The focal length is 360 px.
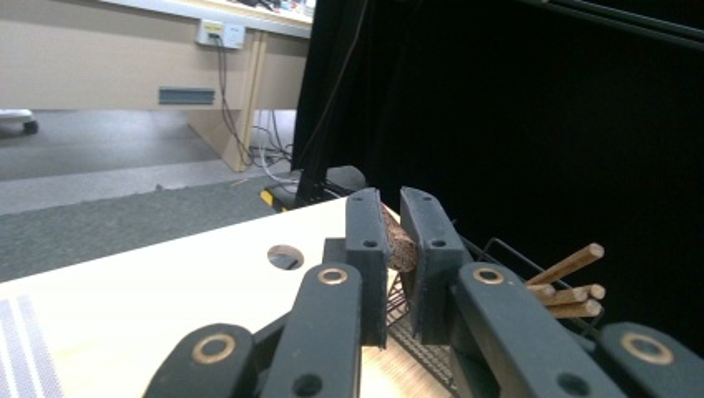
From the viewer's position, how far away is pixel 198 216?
1.409 metres

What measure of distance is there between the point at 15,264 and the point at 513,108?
1557mm

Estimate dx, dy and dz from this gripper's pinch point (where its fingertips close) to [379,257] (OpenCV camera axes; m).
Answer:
(-0.004, 0.005, -0.039)

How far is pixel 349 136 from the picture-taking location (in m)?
1.659

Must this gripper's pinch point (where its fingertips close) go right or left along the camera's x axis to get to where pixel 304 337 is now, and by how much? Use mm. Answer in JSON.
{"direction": "left", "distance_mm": 17}

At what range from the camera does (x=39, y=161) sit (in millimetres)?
1398

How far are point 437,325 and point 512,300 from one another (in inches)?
0.89

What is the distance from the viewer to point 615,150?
3.217ft

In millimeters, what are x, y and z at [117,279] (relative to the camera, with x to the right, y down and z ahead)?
(-243, 83, 368)

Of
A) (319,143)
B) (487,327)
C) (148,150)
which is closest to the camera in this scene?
(487,327)

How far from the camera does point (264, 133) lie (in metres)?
2.072

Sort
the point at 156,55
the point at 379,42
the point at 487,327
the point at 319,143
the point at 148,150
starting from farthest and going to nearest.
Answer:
1. the point at 148,150
2. the point at 319,143
3. the point at 379,42
4. the point at 156,55
5. the point at 487,327

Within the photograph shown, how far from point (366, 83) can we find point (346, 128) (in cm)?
22.4

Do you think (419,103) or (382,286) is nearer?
(382,286)

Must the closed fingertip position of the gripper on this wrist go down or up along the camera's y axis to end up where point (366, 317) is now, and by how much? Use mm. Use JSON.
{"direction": "down", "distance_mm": 18}

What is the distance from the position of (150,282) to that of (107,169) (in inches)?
54.53

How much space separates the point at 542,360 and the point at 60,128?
211.4 centimetres

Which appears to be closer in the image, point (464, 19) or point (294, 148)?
point (464, 19)

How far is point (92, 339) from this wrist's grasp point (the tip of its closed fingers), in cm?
32.9

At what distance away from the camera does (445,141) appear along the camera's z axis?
1381 mm

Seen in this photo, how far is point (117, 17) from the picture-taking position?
44.24 inches

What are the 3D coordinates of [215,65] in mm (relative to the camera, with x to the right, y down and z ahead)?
(-541, -525, 1409)

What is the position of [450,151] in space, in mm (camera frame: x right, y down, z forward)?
(371, -179, 1367)

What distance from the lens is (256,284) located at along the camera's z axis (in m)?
0.419

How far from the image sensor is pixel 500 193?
4.025 feet

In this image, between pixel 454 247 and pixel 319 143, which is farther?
pixel 319 143

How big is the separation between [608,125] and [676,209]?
0.887 feet
